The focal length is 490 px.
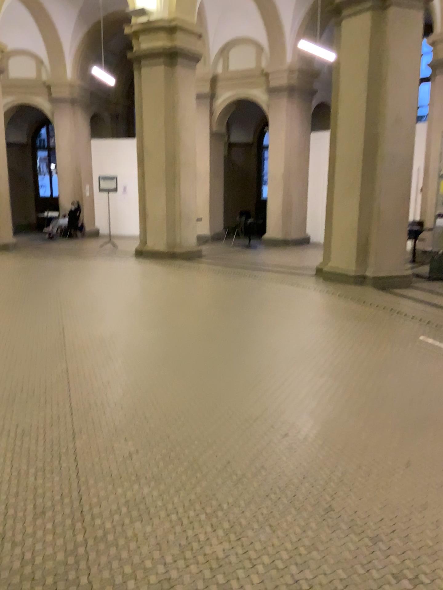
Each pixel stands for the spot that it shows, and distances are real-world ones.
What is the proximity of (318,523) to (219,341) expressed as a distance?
2580 millimetres

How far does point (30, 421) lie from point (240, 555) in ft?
5.46

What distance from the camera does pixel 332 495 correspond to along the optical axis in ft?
7.46

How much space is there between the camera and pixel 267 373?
380cm

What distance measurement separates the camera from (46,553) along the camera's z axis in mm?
1897

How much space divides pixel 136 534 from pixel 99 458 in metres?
0.65

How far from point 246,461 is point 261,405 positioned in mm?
702

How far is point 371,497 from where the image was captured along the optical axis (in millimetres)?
2256

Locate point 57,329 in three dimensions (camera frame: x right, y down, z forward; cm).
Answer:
(-160, 41, 484)

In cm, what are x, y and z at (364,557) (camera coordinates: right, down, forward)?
(55, 103, 188)

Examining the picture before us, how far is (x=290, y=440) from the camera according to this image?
278cm

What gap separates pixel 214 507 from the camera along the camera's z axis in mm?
2168

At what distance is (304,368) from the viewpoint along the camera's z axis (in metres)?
3.91

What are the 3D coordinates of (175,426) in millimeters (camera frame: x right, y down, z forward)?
(-270, 824, 2932)

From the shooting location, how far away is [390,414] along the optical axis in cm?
311

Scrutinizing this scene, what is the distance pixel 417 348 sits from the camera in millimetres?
4434

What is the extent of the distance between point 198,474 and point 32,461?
0.88 metres
